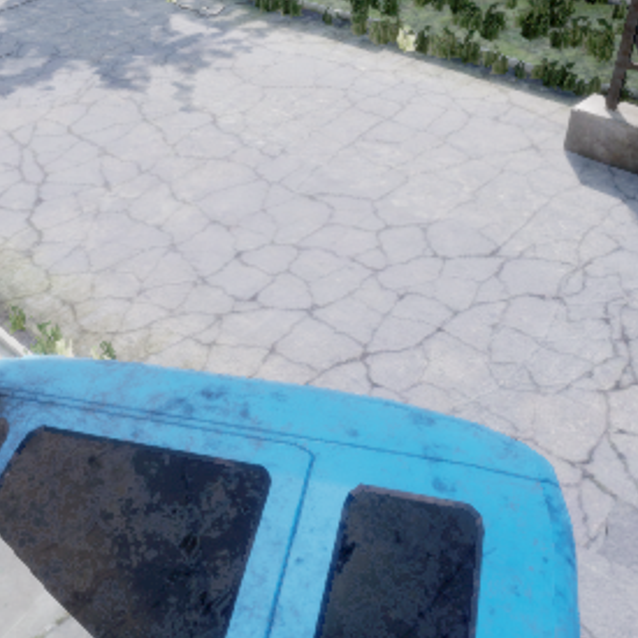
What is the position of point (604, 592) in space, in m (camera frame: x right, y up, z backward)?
(1.94, -1.88, -5.17)

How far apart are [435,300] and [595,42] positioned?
23.5 ft

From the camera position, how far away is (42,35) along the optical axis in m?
13.7

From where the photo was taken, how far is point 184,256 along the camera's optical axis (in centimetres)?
828

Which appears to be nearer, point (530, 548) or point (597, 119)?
point (530, 548)

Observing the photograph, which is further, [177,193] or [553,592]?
[177,193]

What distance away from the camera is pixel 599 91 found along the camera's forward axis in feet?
36.6

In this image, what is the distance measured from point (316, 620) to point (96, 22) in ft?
48.3

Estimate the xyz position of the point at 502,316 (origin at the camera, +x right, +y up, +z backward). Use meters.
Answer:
(1.80, 0.03, -7.44)

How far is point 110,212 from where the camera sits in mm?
9001

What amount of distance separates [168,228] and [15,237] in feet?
5.89

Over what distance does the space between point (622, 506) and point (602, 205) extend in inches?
176

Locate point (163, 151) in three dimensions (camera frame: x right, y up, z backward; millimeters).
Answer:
(-2168, 2302, -10151)

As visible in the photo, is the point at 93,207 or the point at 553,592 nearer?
the point at 553,592

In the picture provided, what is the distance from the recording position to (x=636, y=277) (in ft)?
25.9

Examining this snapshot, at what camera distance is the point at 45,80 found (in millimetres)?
12108

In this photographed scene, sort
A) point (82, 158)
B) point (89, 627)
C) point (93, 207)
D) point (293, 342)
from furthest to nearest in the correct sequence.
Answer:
point (82, 158), point (93, 207), point (293, 342), point (89, 627)

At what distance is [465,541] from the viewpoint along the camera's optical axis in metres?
2.69

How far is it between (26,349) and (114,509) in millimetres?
4211

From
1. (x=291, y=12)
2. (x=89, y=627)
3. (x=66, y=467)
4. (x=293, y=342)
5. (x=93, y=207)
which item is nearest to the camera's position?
(x=66, y=467)

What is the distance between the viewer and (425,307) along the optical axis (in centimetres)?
756

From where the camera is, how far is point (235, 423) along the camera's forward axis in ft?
6.72

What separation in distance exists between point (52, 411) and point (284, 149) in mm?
8469
